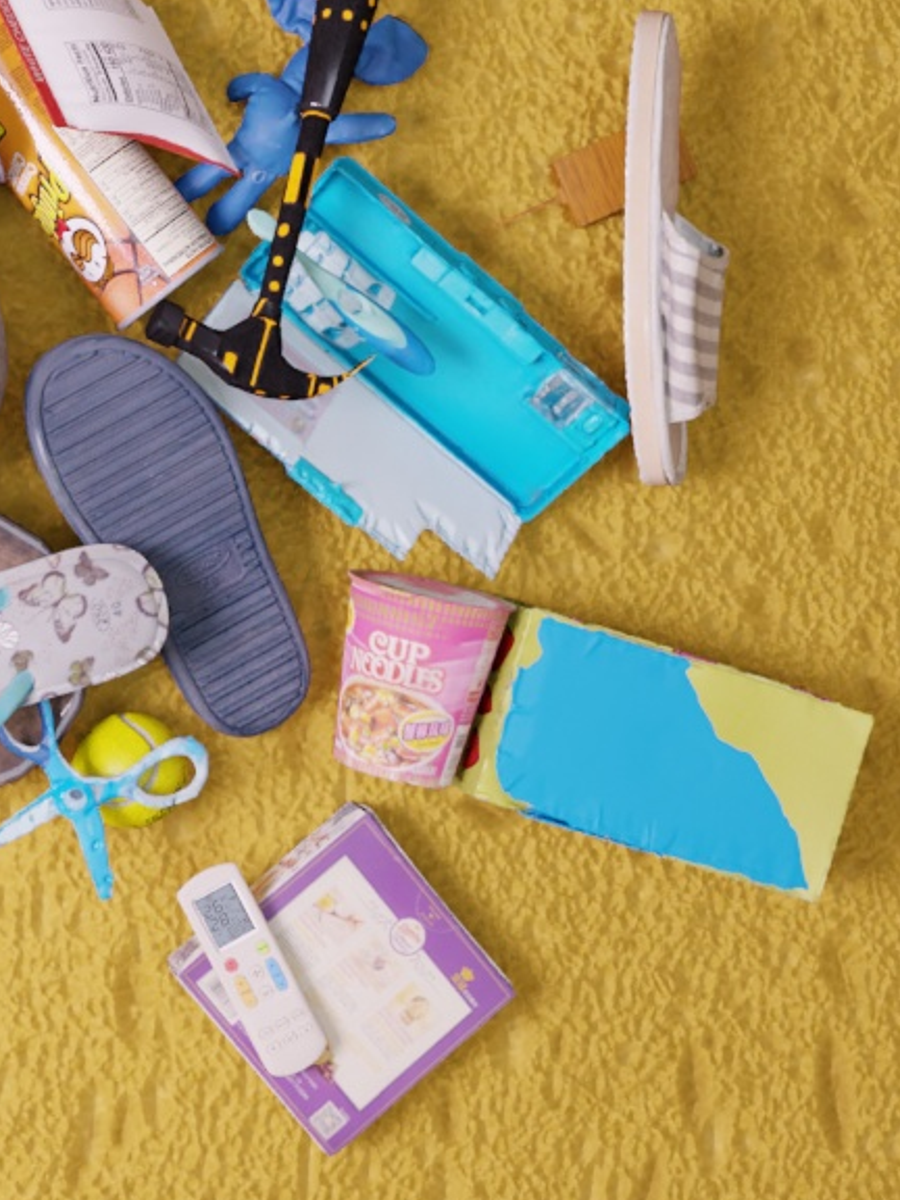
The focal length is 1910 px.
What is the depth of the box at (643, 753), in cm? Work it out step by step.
Opposite edges: (489, 699), (848, 808)
Real span parallel to the image plane: about 22.0 cm
Span in pixels = sqrt((848 - 489)^2 + (808 - 699)^2) = 375 px
Depth = focal length * real span / span in pixels = 1910 * 22.0 / 375 = 112.1 cm
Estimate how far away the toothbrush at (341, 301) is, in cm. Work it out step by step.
Opposite edges: (256, 208), (424, 374)
Real span parallel to the image plane: about 13.0 cm
Span in pixels = sqrt((424 - 256)^2 + (374 - 208)^2) = 236 px
Depth = focal length * real span / span in pixels = 1910 * 13.0 / 236 = 105.2 cm
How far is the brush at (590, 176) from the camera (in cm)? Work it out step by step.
Opposite edges: (508, 220), (684, 138)
Real span parallel to the image plane: about 11.6 cm
Span in pixels = sqrt((684 - 508)^2 + (220 - 138)^2) = 194 px
Depth = focal length * real span / span in pixels = 1910 * 11.6 / 194 = 114.2 cm
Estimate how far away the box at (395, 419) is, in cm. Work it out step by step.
Opposite edges: (320, 176), (624, 437)
Real span parallel to the image plane: about 23.1 cm
Span in pixels = sqrt((624 - 320)^2 + (437 - 176)^2) = 401 px
Depth = focal length * real span / span in pixels = 1910 * 23.1 / 401 = 110.0 cm
